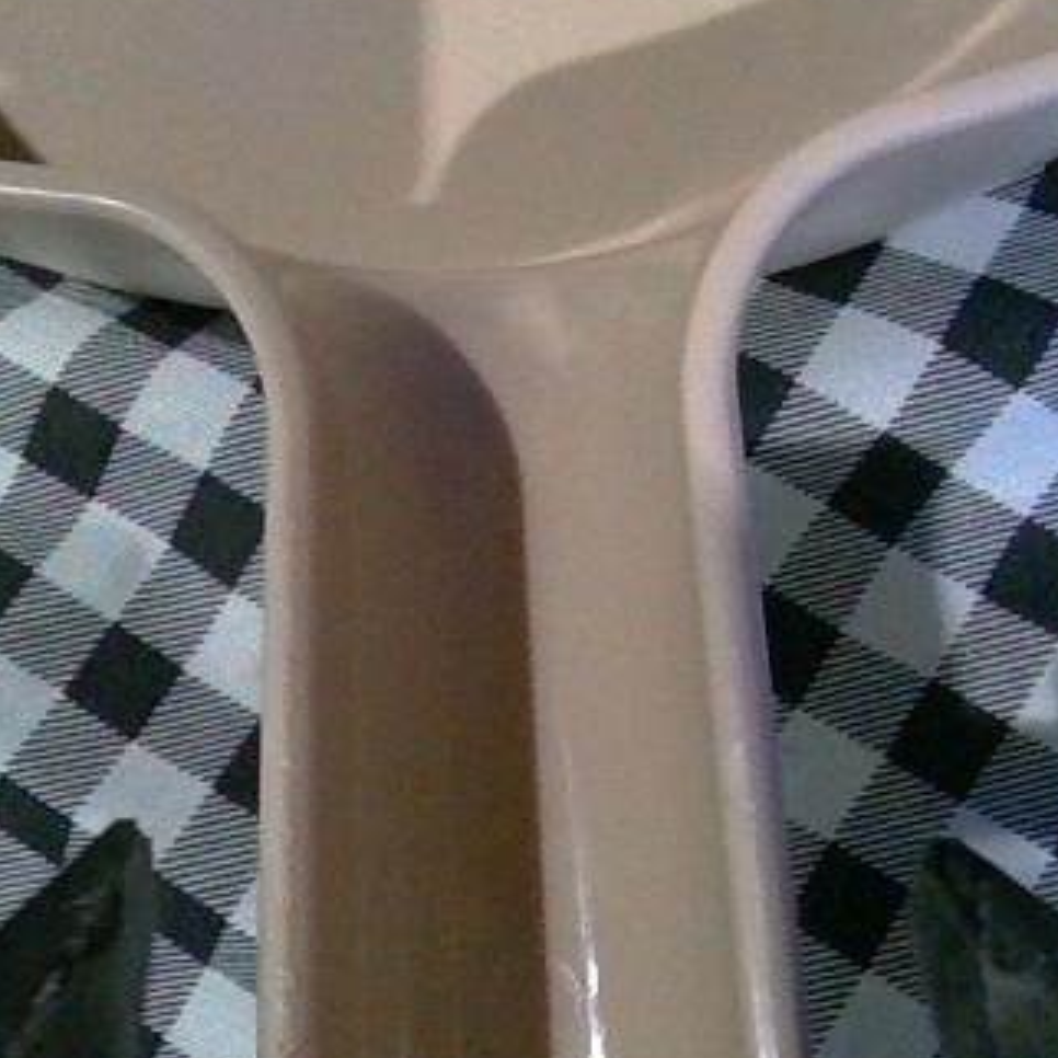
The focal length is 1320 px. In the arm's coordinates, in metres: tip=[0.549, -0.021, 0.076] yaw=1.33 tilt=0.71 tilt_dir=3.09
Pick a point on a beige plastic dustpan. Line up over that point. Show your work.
Beige plastic dustpan: at (468, 87)
Going straight down, the gripper lands at: (530, 874)
Error right in the picture ≈ -0.010 m
Error up in the picture ≈ 0.091 m
Picture right, in the arm's axes = (cos(yaw), sin(yaw)) = (cos(1.33), sin(1.33)) = (0.238, 0.971)
Picture up, in the arm's axes = (-sin(yaw), cos(yaw)) = (-0.971, 0.238)
Move = error right × picture right + error up × picture up = -0.010 × (0.238, 0.971) + 0.091 × (-0.971, 0.238) = (-0.091, 0.012) m
New position = tip + move = (0.549, -0.021) + (-0.091, 0.012) = (0.458, -0.009) m
Length of the move = √((-0.091)² + 0.012²) = 0.092 m
Lined up before the move (within 0.02 m)? 0.092 ≥ 0.02, so no
